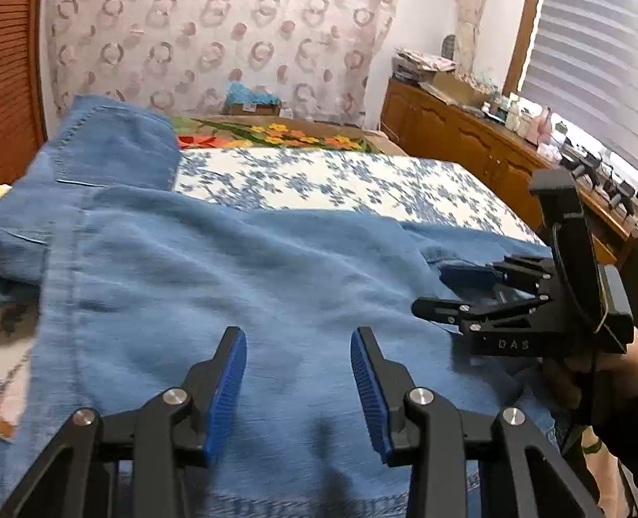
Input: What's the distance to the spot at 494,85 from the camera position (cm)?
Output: About 161.3 centimeters.
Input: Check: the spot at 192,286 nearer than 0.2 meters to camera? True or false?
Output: True.
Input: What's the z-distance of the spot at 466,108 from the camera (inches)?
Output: About 61.1 inches.
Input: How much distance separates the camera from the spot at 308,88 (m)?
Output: About 1.954 meters.
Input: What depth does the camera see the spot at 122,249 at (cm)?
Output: About 15.4 centimeters.
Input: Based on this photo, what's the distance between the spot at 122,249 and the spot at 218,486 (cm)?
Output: About 13.3 centimeters.
